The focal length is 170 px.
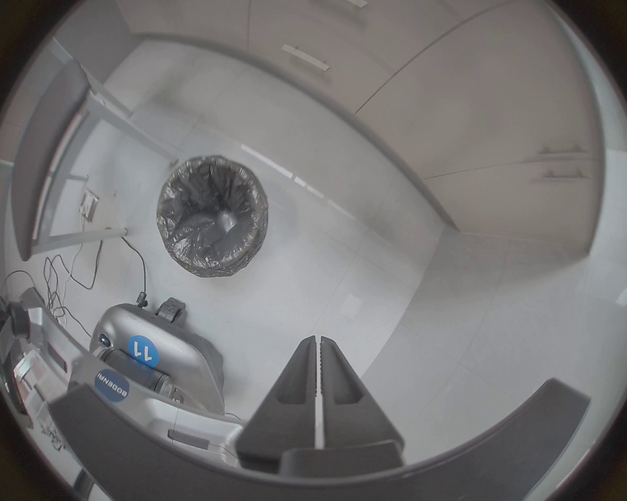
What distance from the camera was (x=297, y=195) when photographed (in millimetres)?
598

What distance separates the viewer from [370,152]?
0.65 m

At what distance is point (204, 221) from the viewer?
0.38 m

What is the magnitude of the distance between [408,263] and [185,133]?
3.688 feet

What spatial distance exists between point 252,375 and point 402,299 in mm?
845

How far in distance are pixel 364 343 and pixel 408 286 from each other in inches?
15.17

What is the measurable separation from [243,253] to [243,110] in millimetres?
555

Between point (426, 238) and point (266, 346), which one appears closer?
point (266, 346)

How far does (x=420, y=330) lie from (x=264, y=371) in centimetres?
78.0

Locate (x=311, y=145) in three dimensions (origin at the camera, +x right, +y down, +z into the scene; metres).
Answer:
(-0.009, -0.395, 0.578)

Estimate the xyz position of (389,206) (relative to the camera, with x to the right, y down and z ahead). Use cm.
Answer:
(34.2, -19.7, 71.4)

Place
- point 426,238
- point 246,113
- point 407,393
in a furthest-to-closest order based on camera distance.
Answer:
point 426,238, point 407,393, point 246,113

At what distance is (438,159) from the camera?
0.45 metres

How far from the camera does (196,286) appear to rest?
1.760 ft

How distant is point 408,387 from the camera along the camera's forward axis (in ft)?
1.96

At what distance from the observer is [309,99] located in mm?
541

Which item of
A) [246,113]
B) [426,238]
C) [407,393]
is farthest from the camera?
[426,238]

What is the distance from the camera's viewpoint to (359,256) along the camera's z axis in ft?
2.32

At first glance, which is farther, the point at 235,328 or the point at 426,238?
the point at 426,238

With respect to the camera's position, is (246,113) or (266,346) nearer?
(246,113)

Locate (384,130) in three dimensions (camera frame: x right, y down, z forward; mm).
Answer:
(244, -413, 481)

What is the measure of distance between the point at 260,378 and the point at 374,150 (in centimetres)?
116.4

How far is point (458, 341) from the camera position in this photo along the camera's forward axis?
520mm
